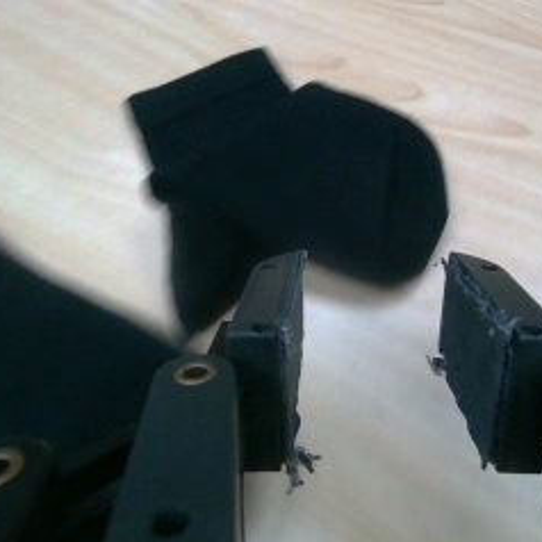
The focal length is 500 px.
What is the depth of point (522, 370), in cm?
7.4
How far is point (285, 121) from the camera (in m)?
0.213
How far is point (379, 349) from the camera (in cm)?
17.5
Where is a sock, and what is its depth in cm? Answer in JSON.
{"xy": [306, 165], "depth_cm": 20.1}
